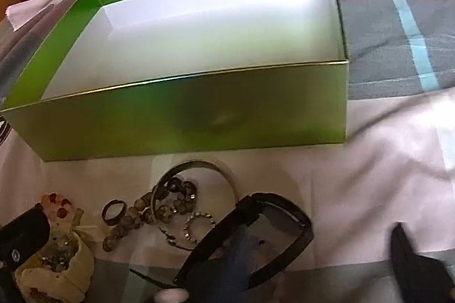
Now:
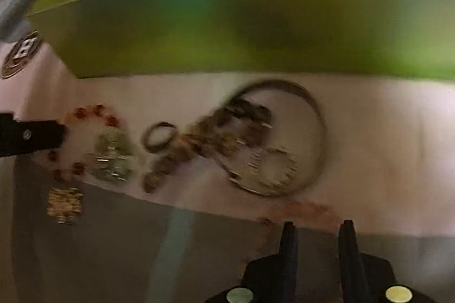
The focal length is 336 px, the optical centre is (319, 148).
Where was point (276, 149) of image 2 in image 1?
[201, 214]
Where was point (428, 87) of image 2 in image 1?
[318, 149]
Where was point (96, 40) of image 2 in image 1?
[59, 132]
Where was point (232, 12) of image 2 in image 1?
[157, 110]
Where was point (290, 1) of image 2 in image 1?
[197, 99]
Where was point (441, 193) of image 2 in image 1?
[330, 234]
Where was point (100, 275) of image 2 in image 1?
out of view
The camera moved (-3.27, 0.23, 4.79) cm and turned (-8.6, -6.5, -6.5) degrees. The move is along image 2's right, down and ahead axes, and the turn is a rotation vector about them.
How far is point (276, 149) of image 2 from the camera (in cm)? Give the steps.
Same point in image 1: (201, 214)
Lens distortion: too large to triangulate
Depth ~ 16.6 cm
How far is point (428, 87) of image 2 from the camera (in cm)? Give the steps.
Same point in image 1: (318, 149)
Lens distortion: too large to triangulate
Depth ~ 17.6 cm
